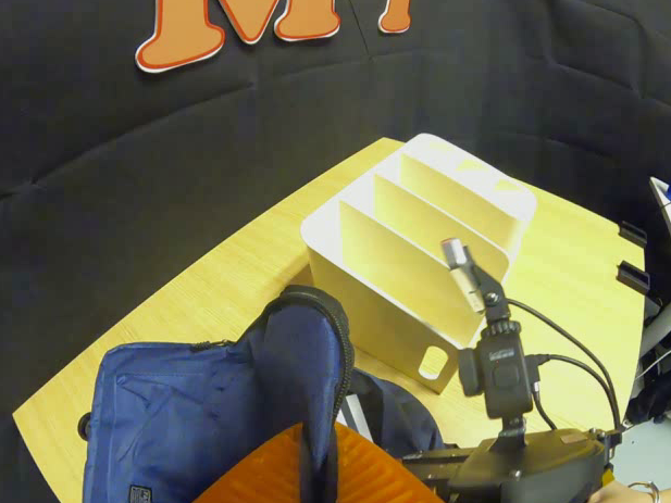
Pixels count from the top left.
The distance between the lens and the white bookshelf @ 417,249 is 42 cm.
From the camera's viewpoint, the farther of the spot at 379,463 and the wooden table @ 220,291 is the wooden table @ 220,291.
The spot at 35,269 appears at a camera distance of 32 cm.
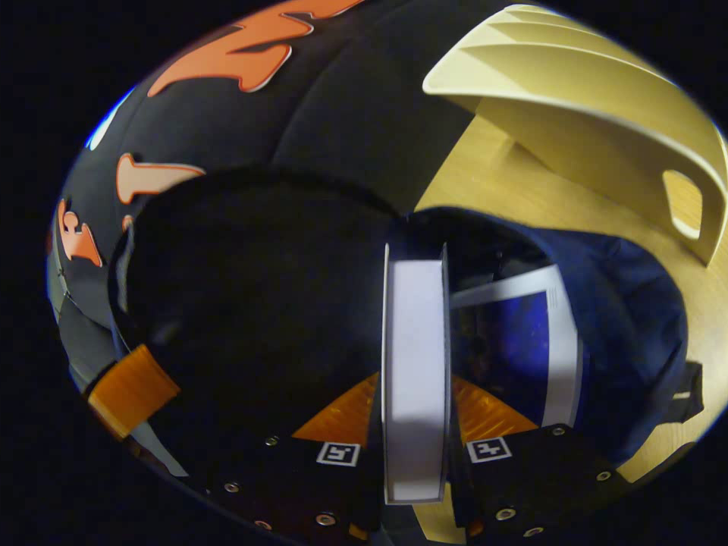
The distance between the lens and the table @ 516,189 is 25 cm.
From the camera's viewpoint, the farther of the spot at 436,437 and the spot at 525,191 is the spot at 525,191.
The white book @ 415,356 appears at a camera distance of 11 cm.
